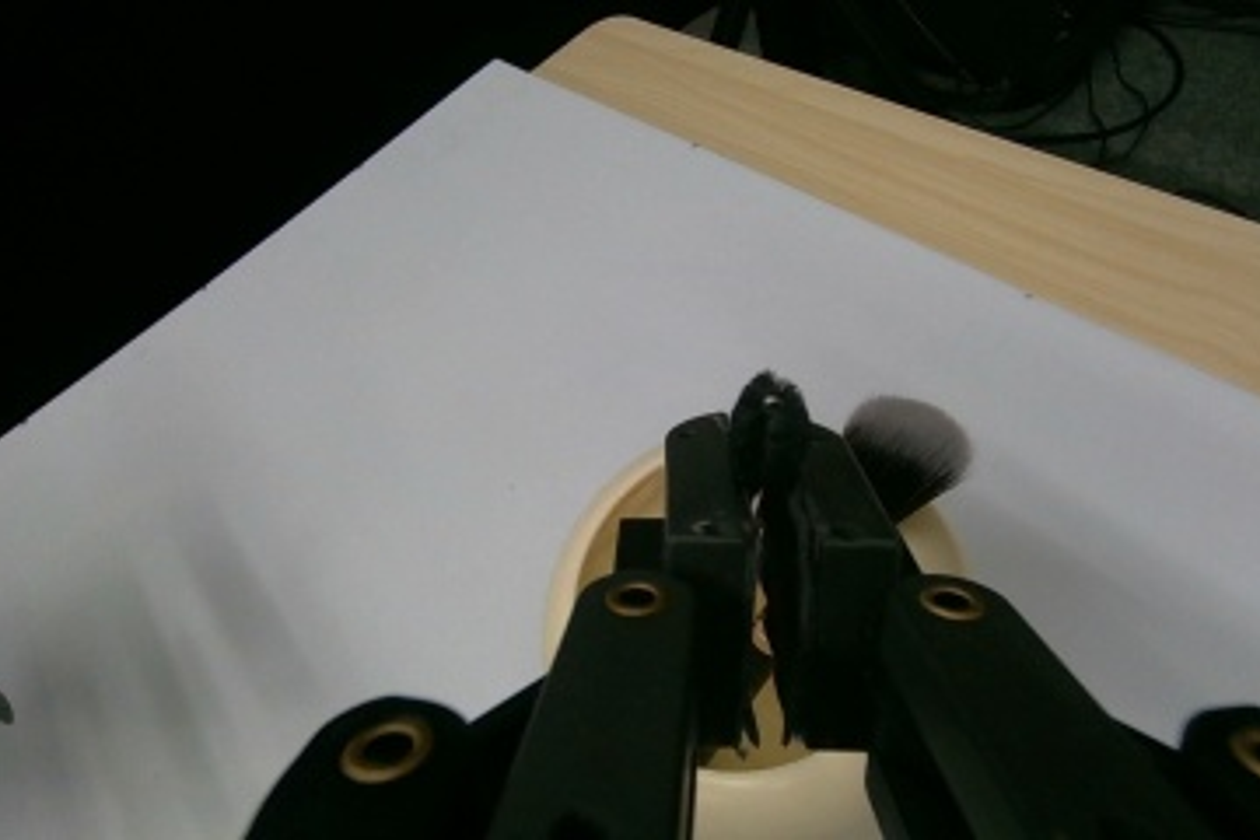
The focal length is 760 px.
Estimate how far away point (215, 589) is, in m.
0.344
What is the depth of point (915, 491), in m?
0.152
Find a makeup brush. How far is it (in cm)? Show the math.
Location: (904, 439)
Endpoints: (882, 396), (938, 494)
Apparent size = sqrt((938 - 882)**2 + (494 - 396)**2) = 113 px
Actual size ~ 2.2 cm
Depth = focal length * actual size / apparent size = 760 * 2.2 / 113 = 14.8 cm
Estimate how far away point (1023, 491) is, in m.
0.268
